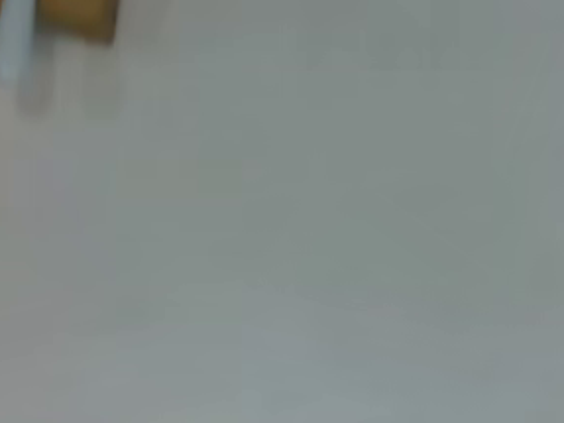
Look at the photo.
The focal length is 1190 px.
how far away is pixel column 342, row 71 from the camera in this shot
49.6 cm.
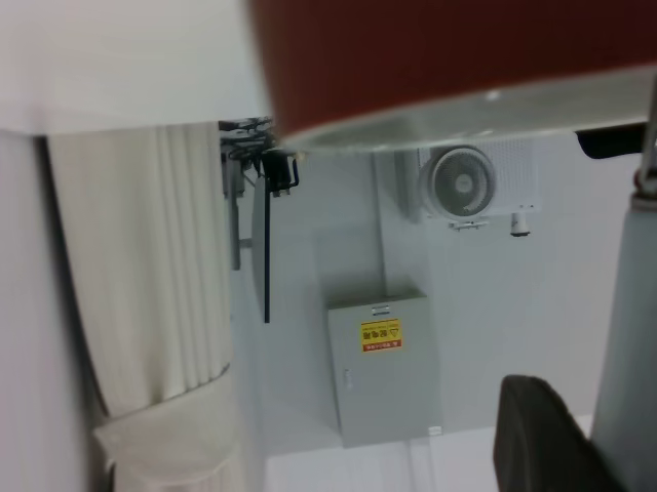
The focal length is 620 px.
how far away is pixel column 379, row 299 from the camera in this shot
344.6 cm.
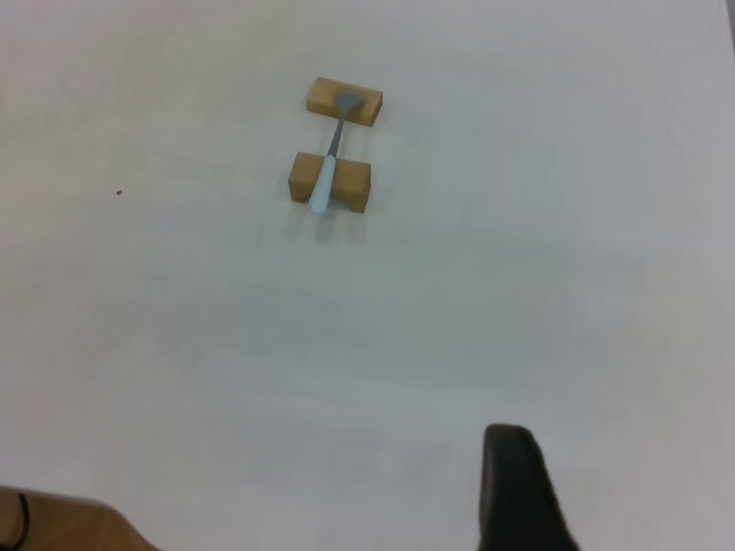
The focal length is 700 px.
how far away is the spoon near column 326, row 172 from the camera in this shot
53.1 cm.
